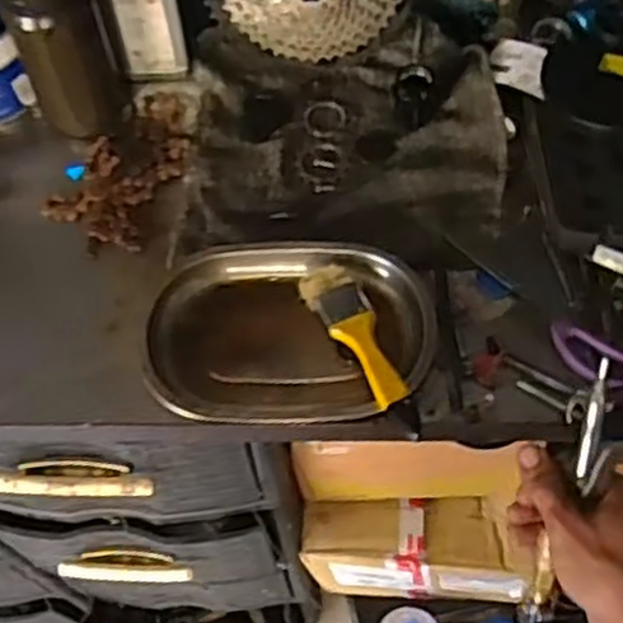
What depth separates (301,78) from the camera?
31.64 inches

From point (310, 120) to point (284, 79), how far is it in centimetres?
5.5

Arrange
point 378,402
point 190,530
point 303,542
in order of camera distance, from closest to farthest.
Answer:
point 378,402 → point 190,530 → point 303,542

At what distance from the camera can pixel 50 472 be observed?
2.373 feet

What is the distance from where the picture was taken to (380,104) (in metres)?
0.784

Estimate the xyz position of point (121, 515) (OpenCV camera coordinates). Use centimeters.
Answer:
(-18.6, 20.0, 83.1)

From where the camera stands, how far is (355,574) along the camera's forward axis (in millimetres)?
1093

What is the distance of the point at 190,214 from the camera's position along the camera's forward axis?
2.407 ft

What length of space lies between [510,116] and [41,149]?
0.427m

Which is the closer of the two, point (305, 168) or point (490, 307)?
point (490, 307)

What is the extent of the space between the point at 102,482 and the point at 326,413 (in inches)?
8.71

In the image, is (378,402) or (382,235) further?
(382,235)

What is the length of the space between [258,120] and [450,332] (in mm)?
277

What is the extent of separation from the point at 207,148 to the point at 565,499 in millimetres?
432

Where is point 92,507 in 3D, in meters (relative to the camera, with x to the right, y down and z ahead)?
(-0.214, 0.192, 0.827)

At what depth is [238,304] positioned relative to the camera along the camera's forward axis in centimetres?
69.1

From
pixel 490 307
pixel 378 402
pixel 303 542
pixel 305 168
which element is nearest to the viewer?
pixel 378 402

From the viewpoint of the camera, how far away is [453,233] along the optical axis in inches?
27.69

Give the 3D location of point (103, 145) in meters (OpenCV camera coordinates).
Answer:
(-0.187, -0.149, 0.770)

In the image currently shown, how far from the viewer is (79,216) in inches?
28.91

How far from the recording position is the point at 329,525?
1.004m

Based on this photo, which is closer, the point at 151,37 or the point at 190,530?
the point at 151,37

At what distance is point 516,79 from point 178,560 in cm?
57.6
